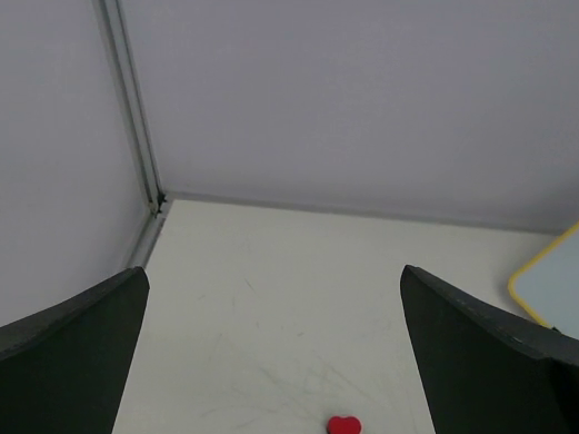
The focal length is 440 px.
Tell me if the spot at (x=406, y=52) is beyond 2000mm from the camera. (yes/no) no
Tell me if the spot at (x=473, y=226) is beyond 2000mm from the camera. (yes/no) no
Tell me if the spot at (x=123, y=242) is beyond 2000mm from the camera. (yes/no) no
